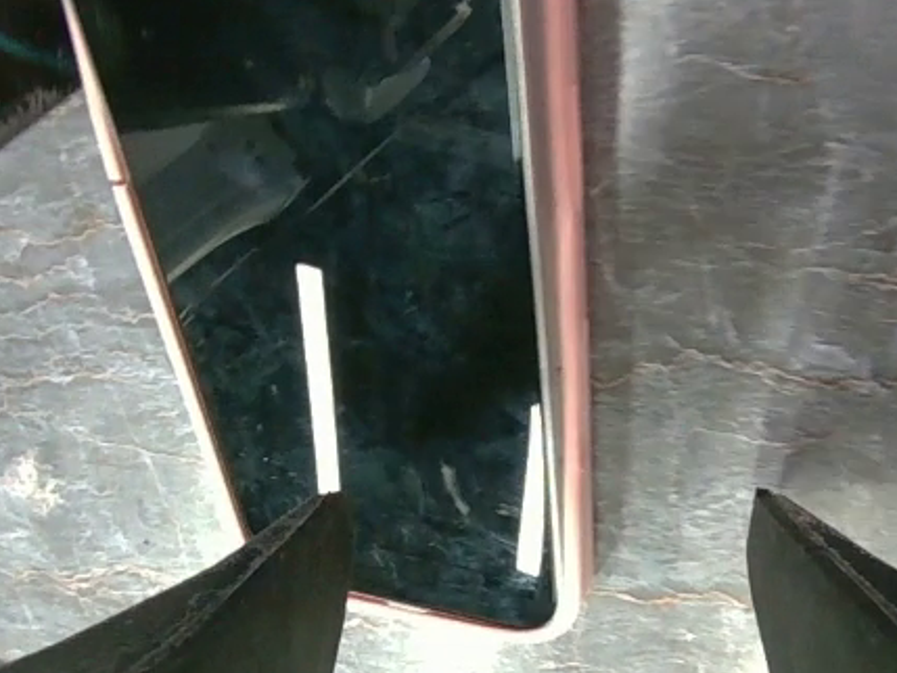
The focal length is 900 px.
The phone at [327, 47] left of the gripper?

yes

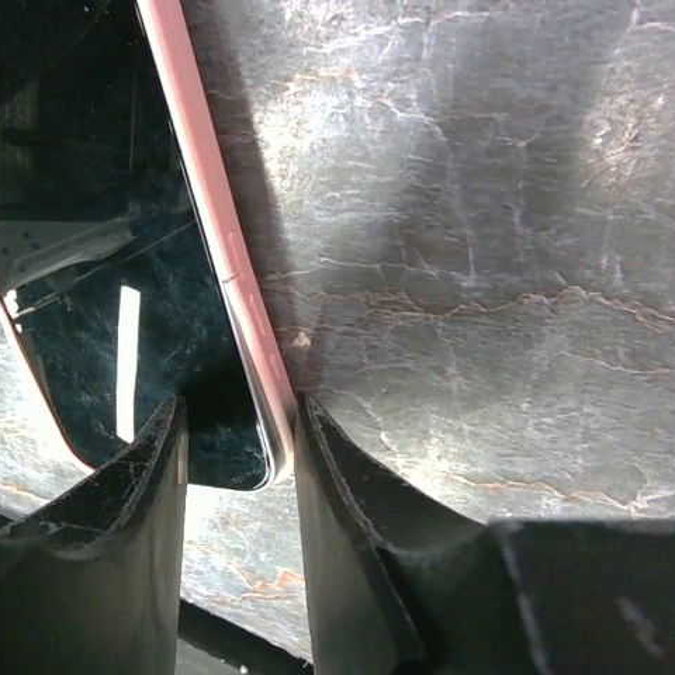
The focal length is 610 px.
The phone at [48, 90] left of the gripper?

yes

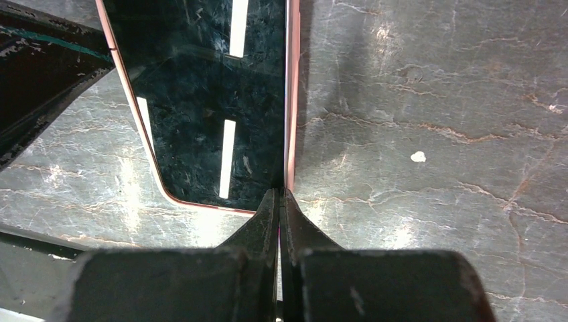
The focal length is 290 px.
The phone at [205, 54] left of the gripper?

yes

